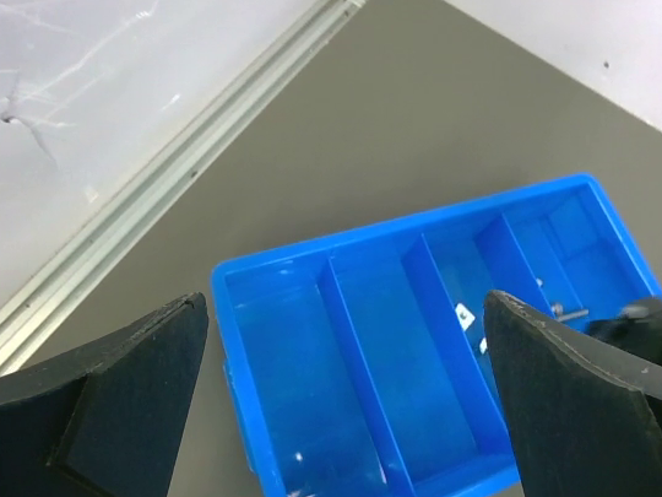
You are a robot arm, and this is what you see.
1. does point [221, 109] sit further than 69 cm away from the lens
no
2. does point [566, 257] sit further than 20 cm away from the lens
yes
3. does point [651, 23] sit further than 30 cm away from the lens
yes
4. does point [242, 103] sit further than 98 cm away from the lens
no
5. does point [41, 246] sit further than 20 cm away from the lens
yes
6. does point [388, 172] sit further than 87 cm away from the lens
no
